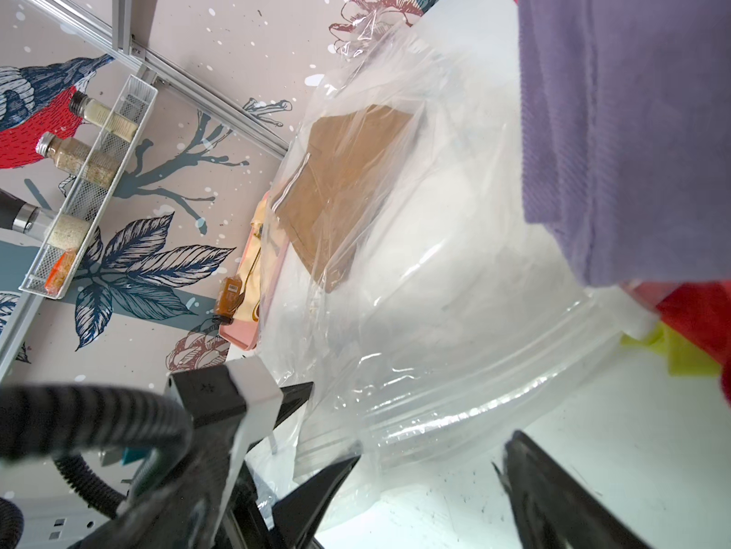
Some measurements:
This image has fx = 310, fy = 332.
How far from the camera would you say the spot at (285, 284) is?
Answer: Roughly 23.1 inches.
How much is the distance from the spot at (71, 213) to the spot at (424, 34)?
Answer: Approximately 28.2 inches.
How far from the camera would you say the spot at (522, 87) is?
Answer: The camera is 4.5 inches from the spot at (522, 87).
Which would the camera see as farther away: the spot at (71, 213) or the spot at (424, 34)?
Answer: The farther one is the spot at (71, 213).
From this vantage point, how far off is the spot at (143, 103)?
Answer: About 25.9 inches from the camera.
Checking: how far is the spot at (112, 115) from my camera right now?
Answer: Depth: 23.8 inches.
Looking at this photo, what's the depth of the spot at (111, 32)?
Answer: Approximately 26.7 inches.
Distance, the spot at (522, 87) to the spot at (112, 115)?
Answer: Just about 30.8 inches.
